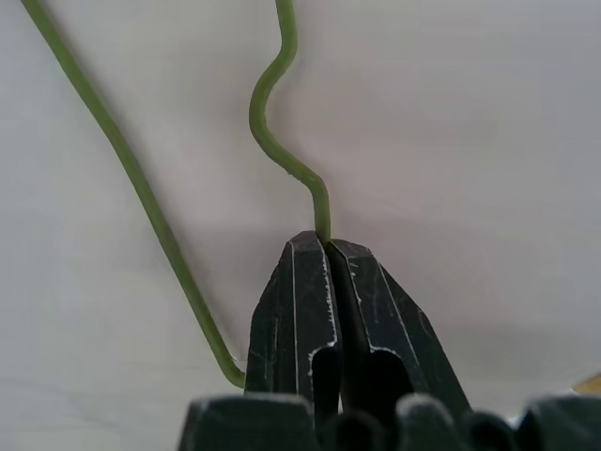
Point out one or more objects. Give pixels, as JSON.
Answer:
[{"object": "wire hanger", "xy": [257, 120]}]

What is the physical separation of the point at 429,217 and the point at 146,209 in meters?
0.086

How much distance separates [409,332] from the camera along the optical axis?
64 millimetres

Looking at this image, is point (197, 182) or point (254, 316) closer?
point (254, 316)

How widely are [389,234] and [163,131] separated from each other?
0.238 ft

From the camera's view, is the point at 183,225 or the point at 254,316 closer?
the point at 254,316

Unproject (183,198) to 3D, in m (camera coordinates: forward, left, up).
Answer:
(0.110, 0.033, 0.008)

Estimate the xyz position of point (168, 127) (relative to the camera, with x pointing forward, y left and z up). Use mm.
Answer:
(107, 37, 28)

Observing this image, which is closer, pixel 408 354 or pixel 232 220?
pixel 408 354

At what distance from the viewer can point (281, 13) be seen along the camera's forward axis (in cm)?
9.0

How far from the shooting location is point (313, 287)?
70 mm

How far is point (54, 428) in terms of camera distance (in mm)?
149

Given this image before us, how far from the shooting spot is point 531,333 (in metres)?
0.124

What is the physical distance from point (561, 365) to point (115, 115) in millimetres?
168

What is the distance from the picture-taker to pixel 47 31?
0.094 m

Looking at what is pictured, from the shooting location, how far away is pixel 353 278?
0.234 feet

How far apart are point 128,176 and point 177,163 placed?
1.6 cm

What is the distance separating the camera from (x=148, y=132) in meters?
0.107
